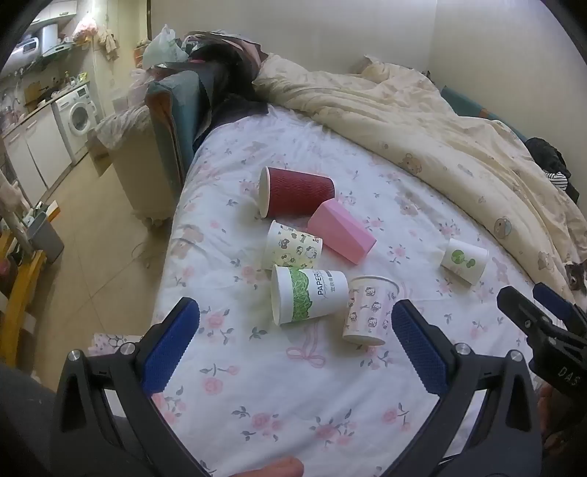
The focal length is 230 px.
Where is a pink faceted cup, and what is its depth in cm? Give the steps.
Location: (341, 235)
Edge pixels: (315, 211), (368, 252)
Size in pixels = sqrt((368 - 315)^2 + (252 - 211)^2) = 67 px
Physical size: about 9.6 cm
Distance from the camera = focal length * physical size / size in pixels = 230 * 9.6 / 67 = 33.0 cm
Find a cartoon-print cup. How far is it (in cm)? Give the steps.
Location: (294, 247)
Edge pixels: (266, 243), (315, 261)
Size in pixels = sqrt((315 - 266)^2 + (261 - 243)^2) = 52 px
Physical size: about 6.6 cm
Distance from the camera = focal length * physical size / size in pixels = 230 * 6.6 / 52 = 29.2 cm
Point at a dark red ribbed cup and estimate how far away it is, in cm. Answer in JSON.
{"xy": [296, 196], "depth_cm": 34.6}
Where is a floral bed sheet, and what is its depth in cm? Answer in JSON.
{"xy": [279, 396], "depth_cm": 19.6}
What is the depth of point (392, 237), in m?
0.381
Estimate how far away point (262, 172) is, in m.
0.376
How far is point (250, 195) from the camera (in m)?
0.415
